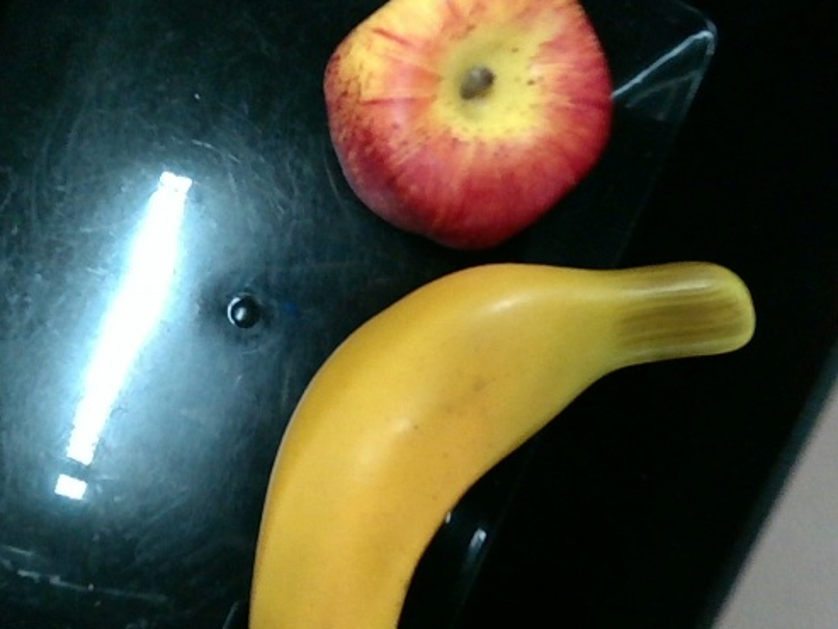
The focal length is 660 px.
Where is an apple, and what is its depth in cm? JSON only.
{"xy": [471, 89], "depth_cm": 16.1}
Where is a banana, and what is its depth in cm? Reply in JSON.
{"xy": [456, 373], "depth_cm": 12.3}
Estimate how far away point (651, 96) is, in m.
0.219
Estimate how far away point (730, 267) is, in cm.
17.0
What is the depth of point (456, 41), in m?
0.157
